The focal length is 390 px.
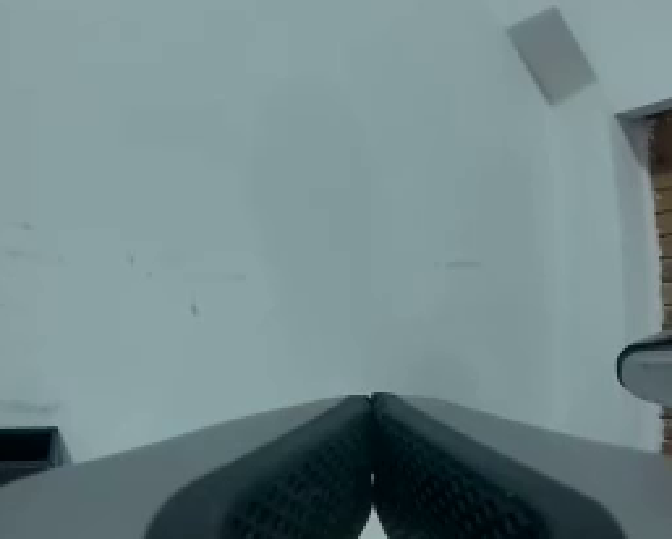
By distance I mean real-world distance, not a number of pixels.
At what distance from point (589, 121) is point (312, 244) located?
81.5cm

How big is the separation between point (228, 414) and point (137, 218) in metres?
0.286

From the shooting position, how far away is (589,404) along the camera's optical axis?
88.2cm

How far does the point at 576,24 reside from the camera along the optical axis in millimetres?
771

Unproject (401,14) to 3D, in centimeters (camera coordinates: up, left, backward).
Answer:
(51.4, -12.7, -68.7)

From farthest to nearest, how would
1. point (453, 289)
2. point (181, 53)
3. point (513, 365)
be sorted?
point (513, 365)
point (453, 289)
point (181, 53)

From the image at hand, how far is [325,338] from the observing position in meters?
0.602

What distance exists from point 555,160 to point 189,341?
969 millimetres

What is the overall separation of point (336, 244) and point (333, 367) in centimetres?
18.9

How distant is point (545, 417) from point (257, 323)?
0.767 meters

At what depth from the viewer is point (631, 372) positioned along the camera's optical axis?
6.99 inches

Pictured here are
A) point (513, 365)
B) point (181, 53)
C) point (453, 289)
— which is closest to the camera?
point (181, 53)

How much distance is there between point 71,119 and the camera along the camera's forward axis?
428 millimetres

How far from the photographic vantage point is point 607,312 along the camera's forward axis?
84.8cm

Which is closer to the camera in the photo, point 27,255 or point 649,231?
point 27,255

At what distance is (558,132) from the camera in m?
0.928

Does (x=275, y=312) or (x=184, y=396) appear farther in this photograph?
(x=275, y=312)

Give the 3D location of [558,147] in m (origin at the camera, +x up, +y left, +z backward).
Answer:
(0.317, -0.599, -0.930)

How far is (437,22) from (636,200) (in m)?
0.705

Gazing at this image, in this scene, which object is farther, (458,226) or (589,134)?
(589,134)

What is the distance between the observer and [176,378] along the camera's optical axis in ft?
1.639

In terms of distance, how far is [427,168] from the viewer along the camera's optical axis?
708mm

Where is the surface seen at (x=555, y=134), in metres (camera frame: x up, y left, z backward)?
(0.356, -0.598, -0.935)
